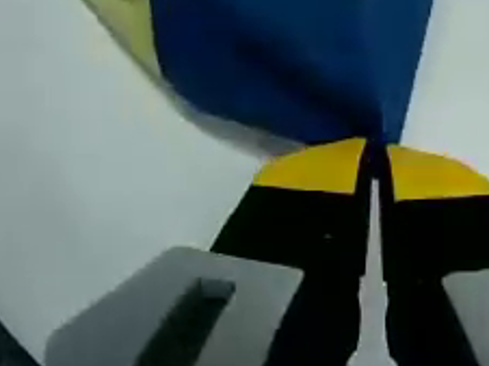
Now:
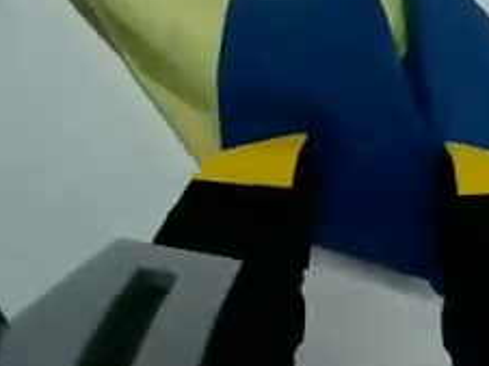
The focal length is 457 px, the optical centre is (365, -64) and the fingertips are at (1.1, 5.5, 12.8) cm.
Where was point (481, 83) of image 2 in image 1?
out of view
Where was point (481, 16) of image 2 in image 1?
out of view
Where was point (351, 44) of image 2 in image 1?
out of view
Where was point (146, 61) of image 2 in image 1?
out of view
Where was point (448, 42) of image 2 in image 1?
out of view
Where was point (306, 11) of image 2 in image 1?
out of view
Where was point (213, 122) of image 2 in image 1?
[145, 9]
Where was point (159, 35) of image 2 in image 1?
out of view
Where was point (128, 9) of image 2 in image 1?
out of view
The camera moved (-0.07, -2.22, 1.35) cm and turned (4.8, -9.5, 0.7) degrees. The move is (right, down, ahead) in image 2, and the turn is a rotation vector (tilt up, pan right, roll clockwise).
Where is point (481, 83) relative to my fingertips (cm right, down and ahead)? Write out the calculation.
In image 1: out of view, so can't triangulate
Estimated depth ≈ 13.8 cm
Right of the camera ≈ 3.7 cm
Down from the camera ≈ 4.7 cm
From the fingertips = (right, down, depth) - fingertips = (3.7, 4.7, 13.8) - (1.1, 5.5, 12.8) = (2.6, -0.8, 1.0) cm
If I closed now, would that point be between the fingertips? maybe
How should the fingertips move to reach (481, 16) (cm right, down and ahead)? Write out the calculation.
In image 1: out of view, so can't triangulate
Estimated depth ≈ 15.8 cm
Right of the camera ≈ 4.1 cm
Down from the camera ≈ 2.9 cm
From the fingertips = (right, down, depth) - fingertips = (4.1, 2.9, 15.8) - (1.1, 5.5, 12.8) = (3.0, -2.6, 3.0) cm
If I closed now, would that point be between the fingertips? no
